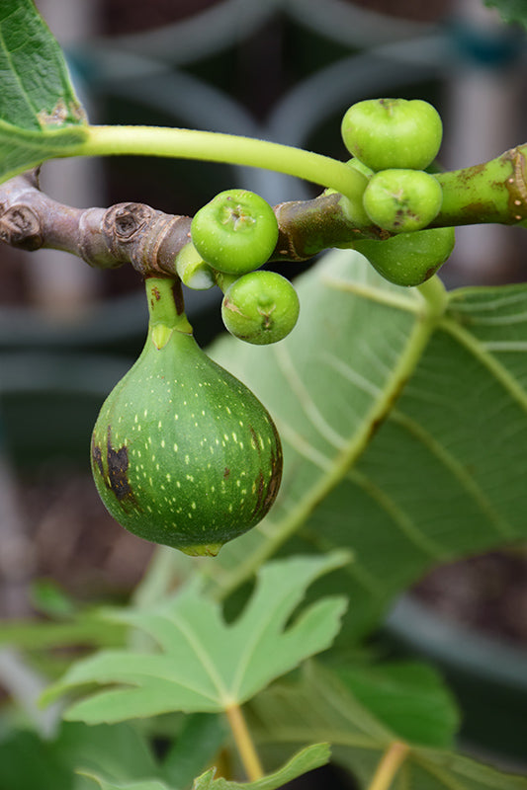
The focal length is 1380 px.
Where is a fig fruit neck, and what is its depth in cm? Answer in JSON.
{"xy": [164, 311], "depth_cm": 29.0}
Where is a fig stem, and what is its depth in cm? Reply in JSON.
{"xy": [225, 152], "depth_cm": 25.1}
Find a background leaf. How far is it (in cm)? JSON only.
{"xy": [211, 647], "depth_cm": 41.0}
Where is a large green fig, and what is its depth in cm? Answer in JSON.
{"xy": [184, 441], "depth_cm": 28.0}
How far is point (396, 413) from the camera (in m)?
0.428
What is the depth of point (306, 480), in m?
0.470
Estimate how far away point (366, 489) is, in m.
0.476
